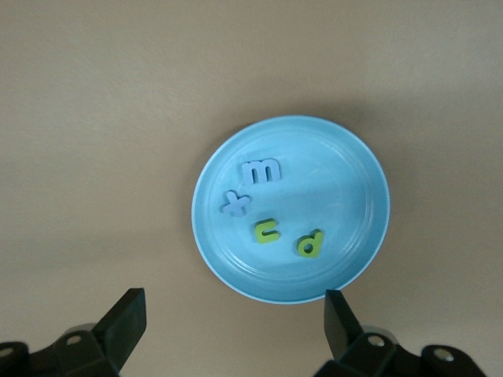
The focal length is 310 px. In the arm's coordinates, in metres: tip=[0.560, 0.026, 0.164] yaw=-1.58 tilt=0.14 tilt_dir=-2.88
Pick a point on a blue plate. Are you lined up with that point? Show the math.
Blue plate: at (291, 202)
Where the gripper would land: (238, 217)
Offset right in the picture ≈ 0.056 m
Offset up in the picture ≈ 0.014 m
Picture right, in the arm's axes = (cos(yaw), sin(yaw)) = (cos(-1.58), sin(-1.58)) = (-0.009, -1.000)
Picture up, in the arm's axes = (-sin(yaw), cos(yaw)) = (1.000, -0.009)
Move = offset right * picture right + offset up * picture up = 0.056 * (-0.009, -1.000) + 0.014 * (1.000, -0.009) = (0.013, -0.056) m
Goal = tip + move = (0.560, 0.026) + (0.013, -0.056) = (0.573, -0.030) m
Length of the move = sqrt(0.013^2 + (-0.056)^2) = 0.057 m
Lined up (within 0.02 m)? 0.057 >= 0.02, so no
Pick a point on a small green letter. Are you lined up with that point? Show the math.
Small green letter: at (264, 225)
Where the gripper would land: (238, 217)
Offset right in the picture ≈ 0.027 m
Offset up in the picture ≈ -0.010 m
Picture right, in the arm's axes = (cos(yaw), sin(yaw)) = (cos(-1.58), sin(-1.58)) = (-0.009, -1.000)
Picture up, in the arm's axes = (-sin(yaw), cos(yaw)) = (1.000, -0.009)
Move = offset right * picture right + offset up * picture up = 0.027 * (-0.009, -1.000) + (-0.010) * (1.000, -0.009) = (-0.010, -0.027) m
Goal = tip + move = (0.560, 0.026) + (-0.010, -0.027) = (0.550, -0.001) m
Length of the move = sqrt((-0.010)^2 + (-0.027)^2) = 0.029 m
Lined up (within 0.02 m)? 0.029 >= 0.02, so no
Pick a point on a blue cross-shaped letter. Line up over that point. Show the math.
Blue cross-shaped letter: at (236, 204)
Where the gripper would land: (238, 217)
Offset right in the picture ≈ -0.001 m
Offset up in the picture ≈ 0.014 m
Picture right, in the arm's axes = (cos(yaw), sin(yaw)) = (cos(-1.58), sin(-1.58)) = (-0.009, -1.000)
Picture up, in the arm's axes = (-sin(yaw), cos(yaw)) = (1.000, -0.009)
Move = offset right * picture right + offset up * picture up = -0.001 * (-0.009, -1.000) + 0.014 * (1.000, -0.009) = (0.014, 0.001) m
Goal = tip + move = (0.560, 0.026) + (0.014, 0.001) = (0.574, 0.027) m
Length of the move = sqrt(0.014^2 + 0.001^2) = 0.014 m
Lined up already (within 0.02 m)? 0.014 < 0.02, so yes
